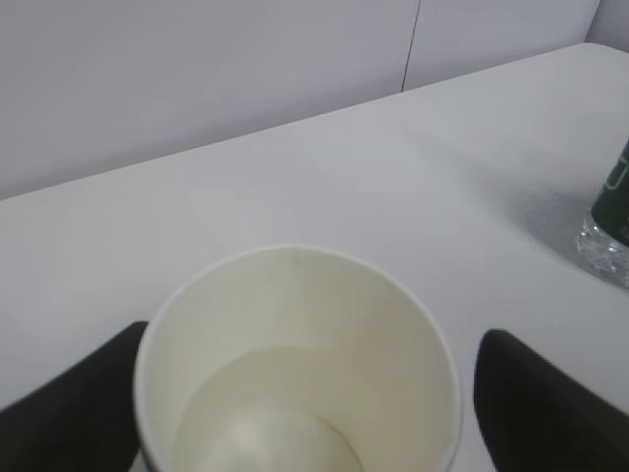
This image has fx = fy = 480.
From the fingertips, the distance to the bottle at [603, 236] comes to 22 cm.
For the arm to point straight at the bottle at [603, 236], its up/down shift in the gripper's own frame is 3 cm down.
